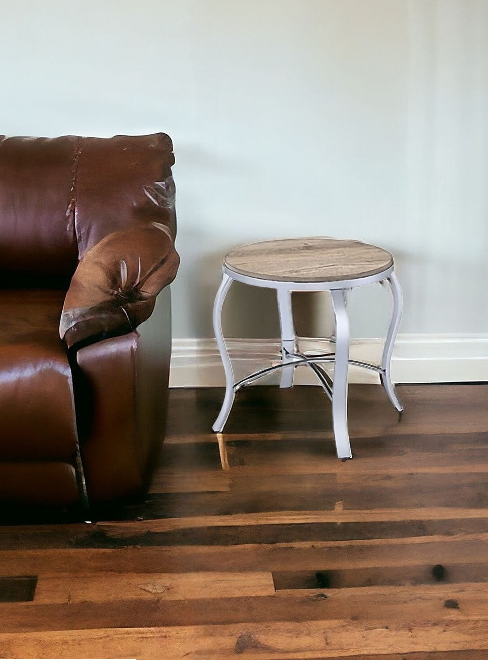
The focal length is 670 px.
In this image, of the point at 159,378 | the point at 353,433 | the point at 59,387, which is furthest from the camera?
the point at 353,433

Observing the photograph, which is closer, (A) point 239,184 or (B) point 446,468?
(B) point 446,468

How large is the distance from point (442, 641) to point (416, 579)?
0.17 metres

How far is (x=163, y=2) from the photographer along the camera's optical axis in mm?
1978

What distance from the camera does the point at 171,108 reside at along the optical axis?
206 cm

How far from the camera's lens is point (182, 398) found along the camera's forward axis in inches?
85.8

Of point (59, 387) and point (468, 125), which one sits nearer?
point (59, 387)

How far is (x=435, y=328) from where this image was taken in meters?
2.25

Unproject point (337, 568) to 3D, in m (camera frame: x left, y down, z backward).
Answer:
(-0.19, 0.49, -1.37)

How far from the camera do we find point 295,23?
1989mm

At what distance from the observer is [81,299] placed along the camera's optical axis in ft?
4.68

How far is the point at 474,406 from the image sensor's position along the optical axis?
2084mm

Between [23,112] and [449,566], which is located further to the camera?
[23,112]

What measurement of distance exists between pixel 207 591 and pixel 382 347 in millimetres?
1170

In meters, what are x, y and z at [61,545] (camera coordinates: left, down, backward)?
(0.40, 0.47, -1.45)

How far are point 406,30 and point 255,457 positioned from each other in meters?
1.34

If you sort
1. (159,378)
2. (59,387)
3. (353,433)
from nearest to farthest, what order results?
1. (59,387)
2. (159,378)
3. (353,433)

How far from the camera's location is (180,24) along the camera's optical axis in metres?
1.99

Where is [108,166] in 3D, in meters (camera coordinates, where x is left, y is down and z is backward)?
(0.37, -0.45, -1.83)

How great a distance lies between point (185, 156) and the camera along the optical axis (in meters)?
2.10

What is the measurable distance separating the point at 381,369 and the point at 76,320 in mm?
985

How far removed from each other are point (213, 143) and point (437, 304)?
90cm

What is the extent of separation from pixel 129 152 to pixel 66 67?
0.42m
